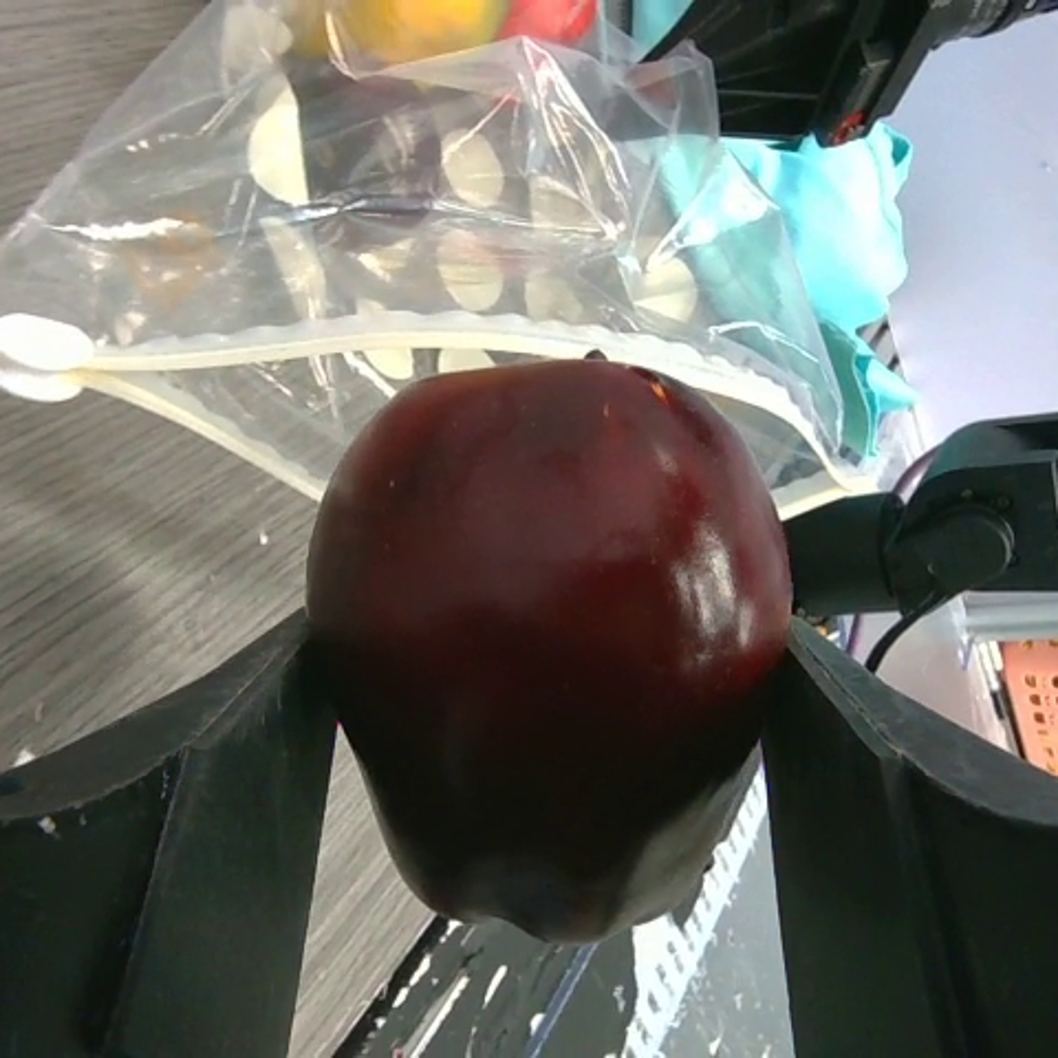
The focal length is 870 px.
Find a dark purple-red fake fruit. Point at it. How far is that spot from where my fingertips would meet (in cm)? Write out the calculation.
Where the fingertips would meet: pixel (543, 631), depth ~ 14.9 cm
Dark purple-red fake fruit: pixel (547, 594), depth ~ 10.6 cm
Forward = object depth - fingertip depth = 10.6 - 14.9 = -4.3 cm
Right of the fingertips ~ 0.1 cm
Down from the fingertips ~ -0.9 cm
Total distance = sqrt(forward**2 + right**2 + down**2) = sqrt((-4.3)**2 + 0.1**2 + (-0.9)**2) = 4.4 cm
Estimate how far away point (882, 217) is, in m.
0.530
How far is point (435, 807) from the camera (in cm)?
11.5
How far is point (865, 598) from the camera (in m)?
0.430
